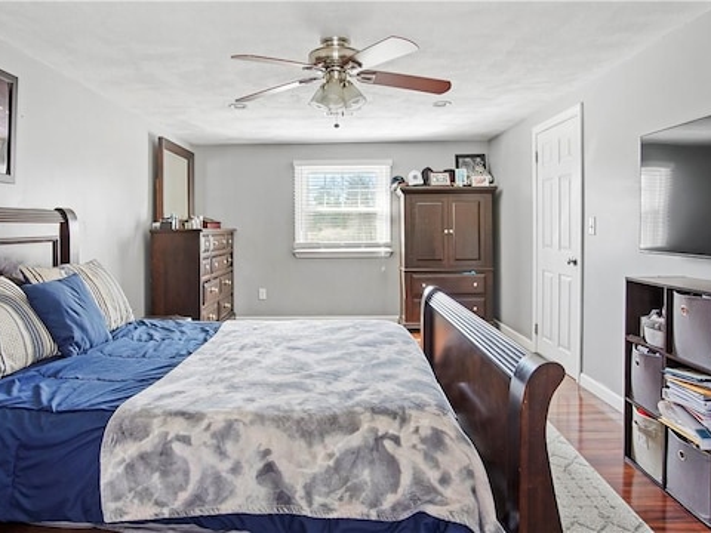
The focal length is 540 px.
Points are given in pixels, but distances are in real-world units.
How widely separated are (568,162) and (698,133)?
1724mm

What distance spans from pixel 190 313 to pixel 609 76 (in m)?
3.74

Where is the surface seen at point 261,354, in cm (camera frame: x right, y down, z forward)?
(-41, 39, 237)

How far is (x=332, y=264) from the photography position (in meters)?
6.51

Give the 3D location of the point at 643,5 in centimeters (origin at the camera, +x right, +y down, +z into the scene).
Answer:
(136, -124, 261)

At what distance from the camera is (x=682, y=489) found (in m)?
2.37

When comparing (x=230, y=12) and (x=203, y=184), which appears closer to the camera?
(x=230, y=12)

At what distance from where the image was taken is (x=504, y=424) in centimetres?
162

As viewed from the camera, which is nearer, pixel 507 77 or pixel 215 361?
pixel 215 361

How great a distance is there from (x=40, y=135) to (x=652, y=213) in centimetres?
355

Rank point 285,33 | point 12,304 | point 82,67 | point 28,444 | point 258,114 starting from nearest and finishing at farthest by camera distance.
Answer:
point 28,444, point 12,304, point 285,33, point 82,67, point 258,114

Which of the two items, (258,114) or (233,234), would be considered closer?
(258,114)

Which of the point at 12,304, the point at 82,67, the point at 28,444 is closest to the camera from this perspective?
the point at 28,444

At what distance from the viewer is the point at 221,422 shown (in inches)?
63.4

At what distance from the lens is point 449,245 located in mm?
5873

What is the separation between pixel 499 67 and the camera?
3.53m

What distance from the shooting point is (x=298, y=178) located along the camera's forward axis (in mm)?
6434

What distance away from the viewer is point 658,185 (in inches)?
115

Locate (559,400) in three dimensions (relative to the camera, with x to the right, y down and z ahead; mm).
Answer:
(1387, 915, 3742)

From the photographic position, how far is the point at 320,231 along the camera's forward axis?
21.3ft

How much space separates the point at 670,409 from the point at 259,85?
10.3 feet

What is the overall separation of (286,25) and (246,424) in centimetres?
205

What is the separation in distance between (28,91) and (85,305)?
143 centimetres
